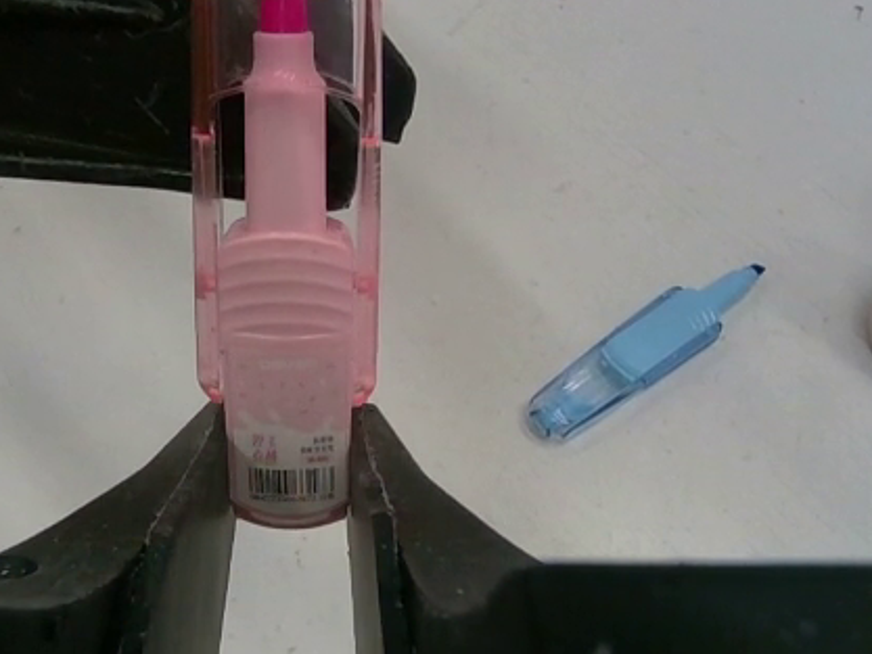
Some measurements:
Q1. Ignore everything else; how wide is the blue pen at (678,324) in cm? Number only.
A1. 2.6

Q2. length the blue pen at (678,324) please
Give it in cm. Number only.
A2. 11.7

